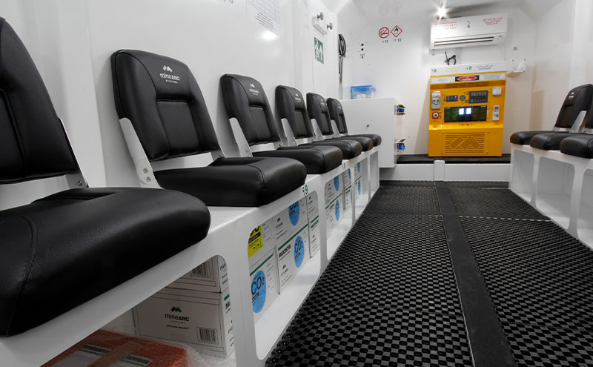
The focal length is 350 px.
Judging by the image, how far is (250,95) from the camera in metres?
1.88

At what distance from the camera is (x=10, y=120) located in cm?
77

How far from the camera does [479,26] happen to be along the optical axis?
476 cm

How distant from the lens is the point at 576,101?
2.99m

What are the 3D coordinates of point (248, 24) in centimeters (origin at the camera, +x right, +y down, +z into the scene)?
(-29, -97, 214)

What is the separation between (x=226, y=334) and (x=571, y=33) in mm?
4542

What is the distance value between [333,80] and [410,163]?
4.58 ft

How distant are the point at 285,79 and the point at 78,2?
1840 millimetres

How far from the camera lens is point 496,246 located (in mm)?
2016

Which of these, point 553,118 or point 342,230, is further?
point 553,118

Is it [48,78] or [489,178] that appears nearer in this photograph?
[48,78]

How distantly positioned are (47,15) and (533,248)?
2.42 metres

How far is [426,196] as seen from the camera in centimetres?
343

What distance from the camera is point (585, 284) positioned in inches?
60.1

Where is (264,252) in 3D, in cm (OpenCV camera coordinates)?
(-12, 26, 133)

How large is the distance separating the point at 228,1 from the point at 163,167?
3.47 ft

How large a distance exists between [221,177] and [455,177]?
376 cm

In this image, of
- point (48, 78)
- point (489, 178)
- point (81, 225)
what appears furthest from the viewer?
point (489, 178)

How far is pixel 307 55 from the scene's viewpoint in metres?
3.31

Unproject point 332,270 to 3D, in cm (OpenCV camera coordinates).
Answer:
(18, 44, 178)

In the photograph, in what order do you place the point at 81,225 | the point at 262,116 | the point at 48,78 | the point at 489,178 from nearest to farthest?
1. the point at 81,225
2. the point at 48,78
3. the point at 262,116
4. the point at 489,178

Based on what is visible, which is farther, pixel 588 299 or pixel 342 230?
pixel 342 230

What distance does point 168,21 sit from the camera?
1470 millimetres
